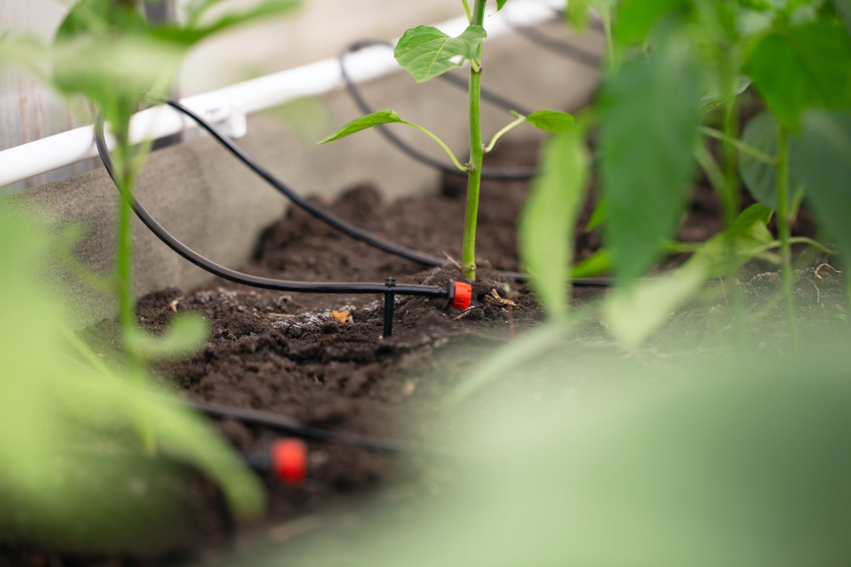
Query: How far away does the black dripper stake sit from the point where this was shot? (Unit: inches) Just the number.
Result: 28
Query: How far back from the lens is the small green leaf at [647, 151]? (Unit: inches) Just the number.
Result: 19
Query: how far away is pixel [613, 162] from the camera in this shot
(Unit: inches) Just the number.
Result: 19
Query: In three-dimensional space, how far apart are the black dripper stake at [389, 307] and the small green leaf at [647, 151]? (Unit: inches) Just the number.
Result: 11
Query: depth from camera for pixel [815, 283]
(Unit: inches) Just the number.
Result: 30
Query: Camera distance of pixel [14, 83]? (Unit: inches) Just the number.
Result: 31
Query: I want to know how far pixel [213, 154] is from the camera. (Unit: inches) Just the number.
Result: 39
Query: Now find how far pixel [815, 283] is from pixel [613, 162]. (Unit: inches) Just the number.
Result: 13
